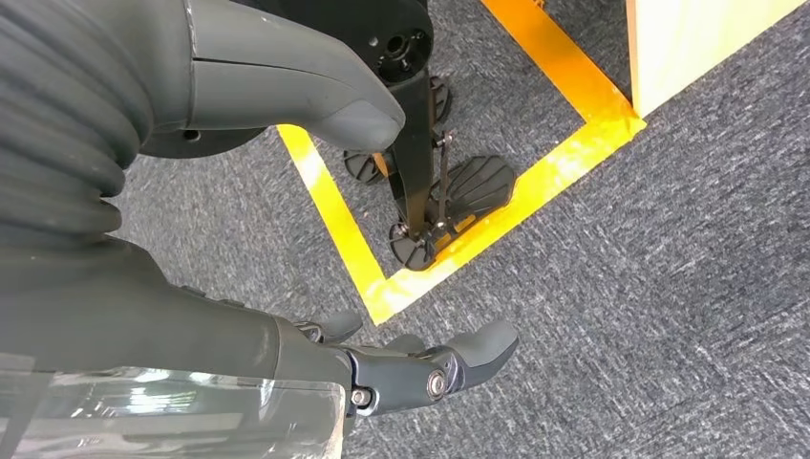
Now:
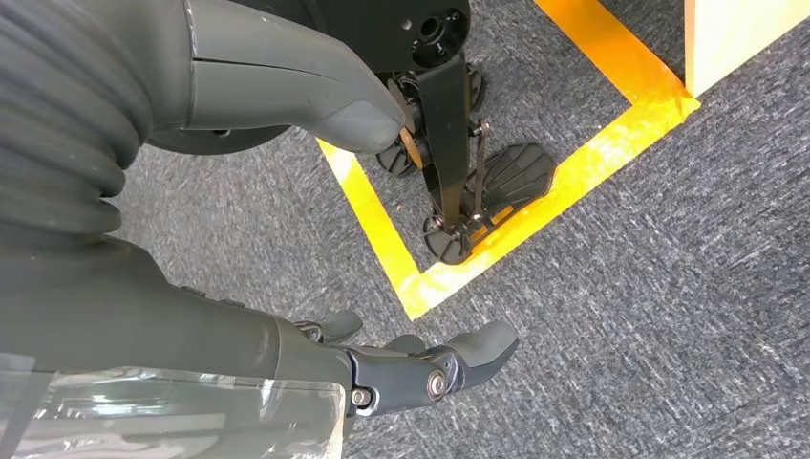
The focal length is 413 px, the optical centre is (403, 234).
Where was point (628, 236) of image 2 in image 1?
[582, 245]
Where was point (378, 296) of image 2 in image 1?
[344, 302]
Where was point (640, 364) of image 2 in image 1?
[590, 366]
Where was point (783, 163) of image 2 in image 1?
[716, 181]
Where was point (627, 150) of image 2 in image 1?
[581, 165]
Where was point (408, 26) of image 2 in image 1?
[374, 43]
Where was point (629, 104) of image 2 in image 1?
[584, 122]
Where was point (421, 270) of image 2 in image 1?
[387, 275]
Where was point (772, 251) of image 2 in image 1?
[706, 261]
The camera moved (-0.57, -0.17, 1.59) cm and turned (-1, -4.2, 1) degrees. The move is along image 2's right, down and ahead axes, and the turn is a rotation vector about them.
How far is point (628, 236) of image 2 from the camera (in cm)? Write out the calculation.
Match in image 1: (582, 245)
Lens distortion: small
Corrected for the turn = (582, 245) rotated by (1, 4.2, -1) degrees = (619, 235)
Shift in x = 619 − 628 = -9 px, too small to triangulate
Depth by eye ≈ 54.2 cm
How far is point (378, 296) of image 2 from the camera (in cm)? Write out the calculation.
Match in image 1: (344, 302)
Lens distortion: small
Corrected for the turn = (344, 302) rotated by (1, 4.2, -1) degrees = (376, 295)
Shift in x = 376 − 378 = -2 px, too small to triangulate
Depth by eye ≈ 75.6 cm
